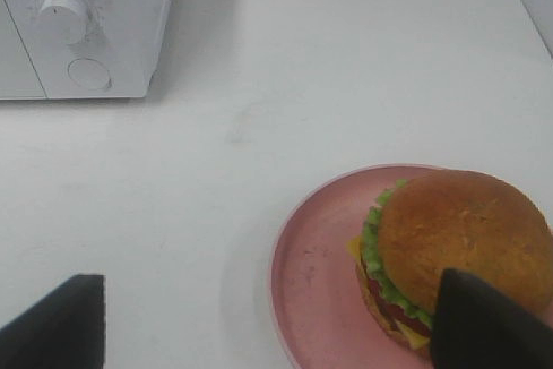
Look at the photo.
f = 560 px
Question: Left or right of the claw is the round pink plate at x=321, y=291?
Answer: right

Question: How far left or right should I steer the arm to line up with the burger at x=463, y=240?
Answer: right by 110 mm

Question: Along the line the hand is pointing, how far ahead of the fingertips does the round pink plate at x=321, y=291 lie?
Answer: ~241 mm

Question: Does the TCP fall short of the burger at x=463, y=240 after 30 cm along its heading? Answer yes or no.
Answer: no

